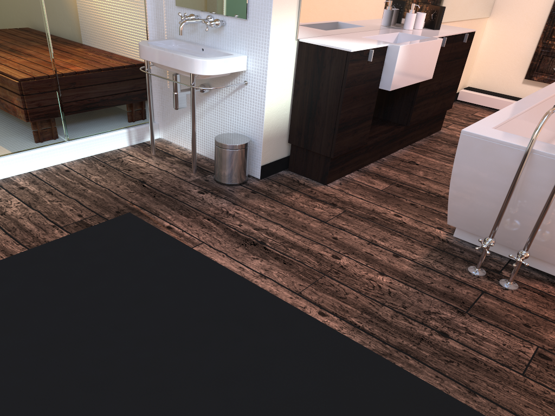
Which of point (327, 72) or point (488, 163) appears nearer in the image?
point (488, 163)

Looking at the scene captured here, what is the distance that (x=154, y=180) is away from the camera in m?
3.02

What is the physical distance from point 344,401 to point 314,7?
2.66 meters

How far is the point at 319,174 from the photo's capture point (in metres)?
3.14

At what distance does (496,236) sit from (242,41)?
5.82 feet

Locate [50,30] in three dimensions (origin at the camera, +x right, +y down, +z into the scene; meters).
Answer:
(-1.31, -1.14, 2.77)

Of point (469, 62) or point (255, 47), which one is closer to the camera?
point (255, 47)

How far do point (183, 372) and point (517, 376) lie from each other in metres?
1.57

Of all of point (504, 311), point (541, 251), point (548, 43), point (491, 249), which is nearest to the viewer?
point (504, 311)

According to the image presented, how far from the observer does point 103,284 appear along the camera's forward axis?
0.84m

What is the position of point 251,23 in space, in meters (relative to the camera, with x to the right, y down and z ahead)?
(-0.15, -1.15, 2.71)

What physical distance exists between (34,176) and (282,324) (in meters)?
2.66

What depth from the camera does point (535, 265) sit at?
7.86ft

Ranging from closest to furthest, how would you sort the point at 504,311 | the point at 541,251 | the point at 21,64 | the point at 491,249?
the point at 504,311, the point at 541,251, the point at 491,249, the point at 21,64

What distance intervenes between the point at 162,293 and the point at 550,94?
2.97m

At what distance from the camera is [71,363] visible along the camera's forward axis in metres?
0.68

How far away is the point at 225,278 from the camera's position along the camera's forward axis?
2.89ft

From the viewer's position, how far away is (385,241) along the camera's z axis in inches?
101

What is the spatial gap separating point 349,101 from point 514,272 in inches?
52.3

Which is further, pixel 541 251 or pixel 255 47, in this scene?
pixel 255 47

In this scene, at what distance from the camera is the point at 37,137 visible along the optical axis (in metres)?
2.96

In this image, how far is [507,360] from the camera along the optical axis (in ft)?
6.15

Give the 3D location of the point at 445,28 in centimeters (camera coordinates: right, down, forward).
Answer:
(133, -157, 380)
